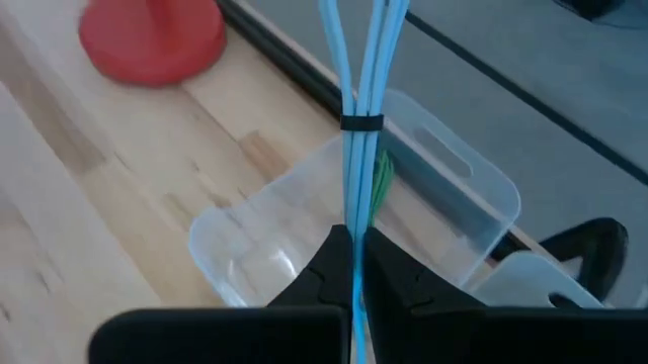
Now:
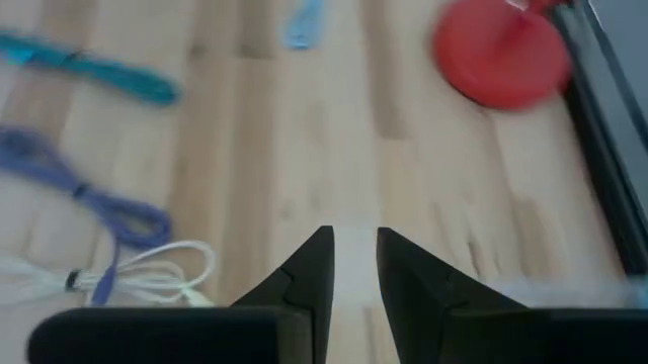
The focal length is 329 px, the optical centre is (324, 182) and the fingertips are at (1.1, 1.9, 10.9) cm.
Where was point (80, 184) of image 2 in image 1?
out of view
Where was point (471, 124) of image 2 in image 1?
[170, 105]
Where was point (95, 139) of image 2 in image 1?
out of view
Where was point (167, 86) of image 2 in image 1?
out of view
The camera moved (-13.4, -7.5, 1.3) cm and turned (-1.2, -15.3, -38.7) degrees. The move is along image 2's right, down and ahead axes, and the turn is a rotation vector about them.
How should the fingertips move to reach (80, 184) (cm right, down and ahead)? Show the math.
In image 1: out of view, so can't triangulate
Depth by eye ~ 24.5 cm
Right of the camera ~ -18.4 cm
Down from the camera ~ 0.1 cm
From the fingertips = (right, down, depth) - fingertips = (-18.4, 0.1, 24.5) - (1.1, 1.9, 10.9) = (-19.5, -1.8, 13.6) cm
Between the fingers? no
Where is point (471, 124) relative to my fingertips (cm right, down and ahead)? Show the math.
In image 1: (170, 105)
Lens distortion: small
With the camera's turn undone = (170, 105) rotated by (1.2, 15.3, 38.7) degrees = (338, 55)
Shift in x = 338 - 471 = -133 px
Pixels from centre = 338 - 324 = 14 px
Depth = (focal length * move right - pixels from centre * move ahead) / shift = (329 * (-13.4) - 14 * 1.3) / (-133) = (-4408.6 - 18.2) / (-133) = -4426.8 / (-133) = 33.3 cm
Right of the camera = (x - centre x) * depth / focal length = (471 - 324) * 33.3 / 329 = 14.9 cm
Down from the camera = (y - centre y) * depth / focal length = (124 - 182) * 33.3 / 329 = -5.9 cm
From the fingertips = (right, down, depth) - fingertips = (14.9, -5.9, 33.3) - (1.1, 1.9, 10.9) = (13.8, -7.8, 22.4) cm
Between the fingers? no
